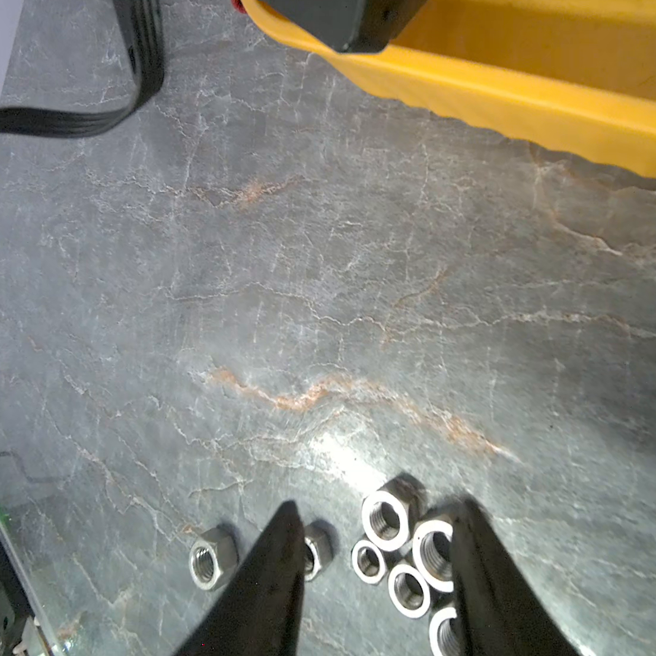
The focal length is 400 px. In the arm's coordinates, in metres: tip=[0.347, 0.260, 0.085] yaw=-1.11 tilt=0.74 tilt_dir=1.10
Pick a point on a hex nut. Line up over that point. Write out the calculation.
Hex nut: at (317, 555)
Where the gripper would land: (462, 457)
Gap right in the image ≈ -0.065 m
Gap up in the image ≈ -0.047 m
Image right, in the arm's axes = (cos(yaw), sin(yaw)) = (cos(-1.11), sin(-1.11)) = (0.445, -0.896)
Image up, in the arm's axes = (-sin(yaw), cos(yaw)) = (0.896, 0.445)
Move = gap right × image right + gap up × image up = -0.065 × (0.445, -0.896) + (-0.047) × (0.896, 0.445) = (-0.071, 0.037) m
Goal = tip + move = (0.347, 0.260) + (-0.071, 0.037) = (0.276, 0.297) m
Length of the move = √((-0.071)² + 0.037²) = 0.080 m
Lined up to begin with (within 0.02 m)? 0.080 ≥ 0.02, so no
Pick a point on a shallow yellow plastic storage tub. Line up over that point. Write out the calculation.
Shallow yellow plastic storage tub: at (554, 51)
Where the gripper would land: (462, 457)
Gap right in the image ≈ 0.040 m
Gap up in the image ≈ 0.142 m
Image right, in the arm's axes = (cos(yaw), sin(yaw)) = (cos(-1.11), sin(-1.11)) = (0.445, -0.896)
Image up, in the arm's axes = (-sin(yaw), cos(yaw)) = (0.896, 0.445)
Move = gap right × image right + gap up × image up = 0.040 × (0.445, -0.896) + 0.142 × (0.896, 0.445) = (0.145, 0.027) m
Goal = tip + move = (0.347, 0.260) + (0.145, 0.027) = (0.492, 0.287) m
Length of the move = √(0.145² + 0.027²) = 0.147 m
Lined up to begin with (within 0.02 m)? 0.147 ≥ 0.02, so no
